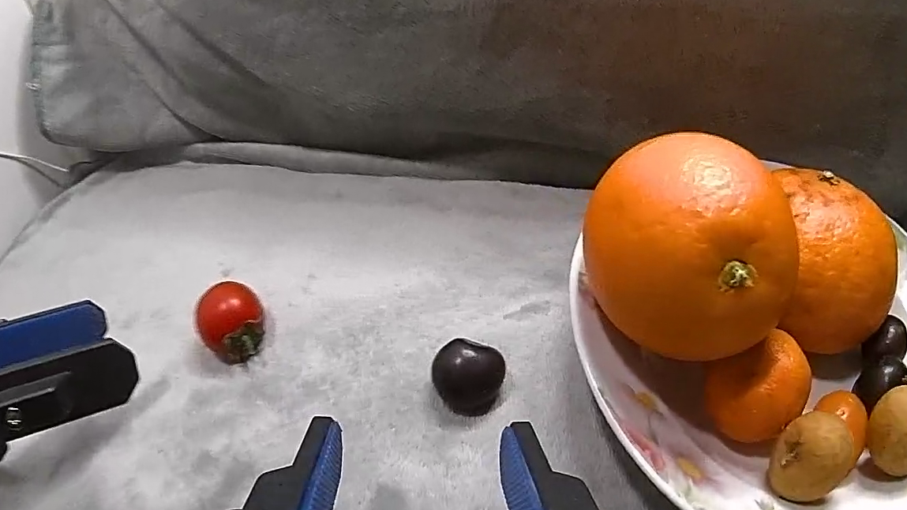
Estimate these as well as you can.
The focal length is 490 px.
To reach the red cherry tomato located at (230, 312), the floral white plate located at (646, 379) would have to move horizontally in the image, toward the left.
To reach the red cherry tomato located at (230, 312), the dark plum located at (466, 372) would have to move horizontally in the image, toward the left.
